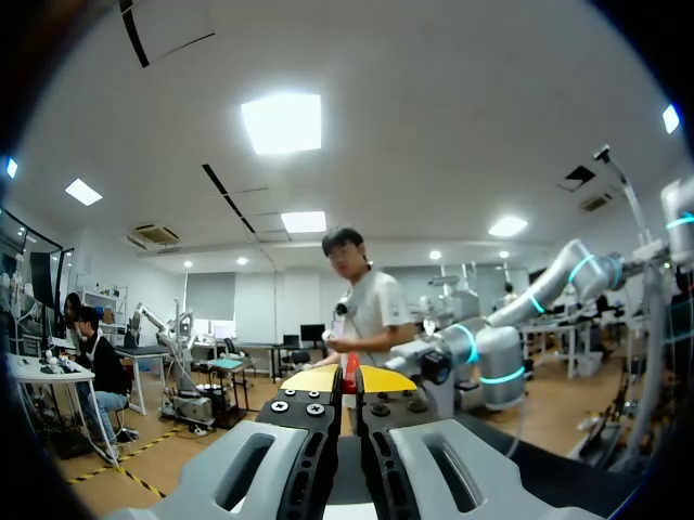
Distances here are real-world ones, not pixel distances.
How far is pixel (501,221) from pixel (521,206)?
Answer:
629 mm
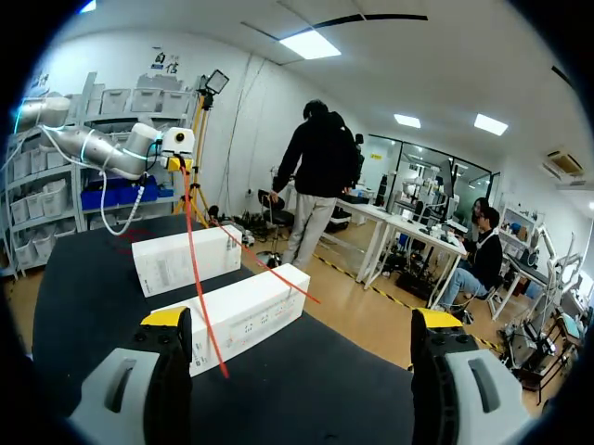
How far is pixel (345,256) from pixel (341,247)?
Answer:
239 mm
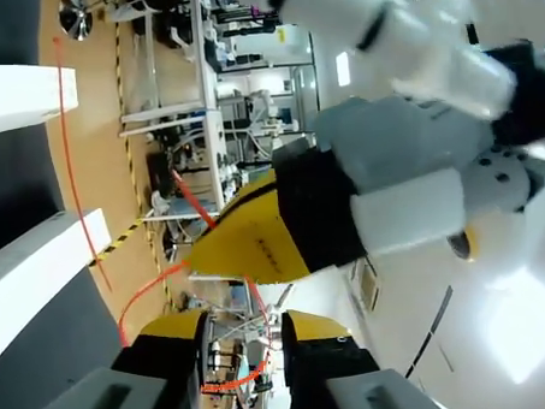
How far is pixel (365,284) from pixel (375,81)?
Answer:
3142 mm
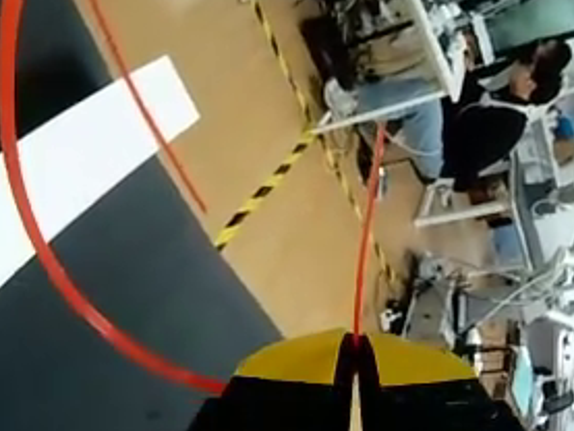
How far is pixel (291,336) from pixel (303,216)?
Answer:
541 mm
